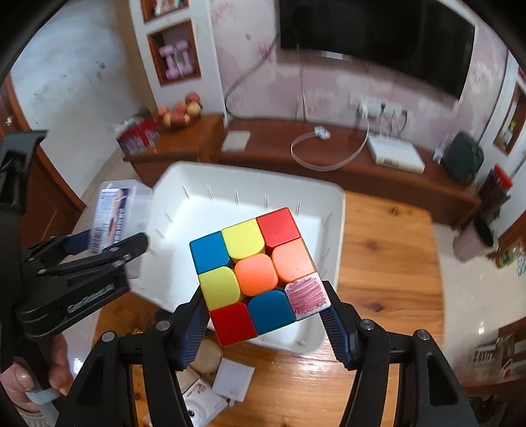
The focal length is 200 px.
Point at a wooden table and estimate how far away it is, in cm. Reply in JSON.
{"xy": [388, 263], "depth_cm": 31.1}
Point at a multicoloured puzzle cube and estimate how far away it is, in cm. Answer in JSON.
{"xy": [256, 273], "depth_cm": 8.7}
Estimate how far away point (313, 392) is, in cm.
21.3
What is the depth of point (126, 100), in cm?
147.6
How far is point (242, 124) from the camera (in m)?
1.082
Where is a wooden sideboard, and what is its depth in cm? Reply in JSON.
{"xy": [329, 154], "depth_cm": 89.3}
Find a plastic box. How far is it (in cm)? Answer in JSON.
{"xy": [115, 213], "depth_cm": 13.8}
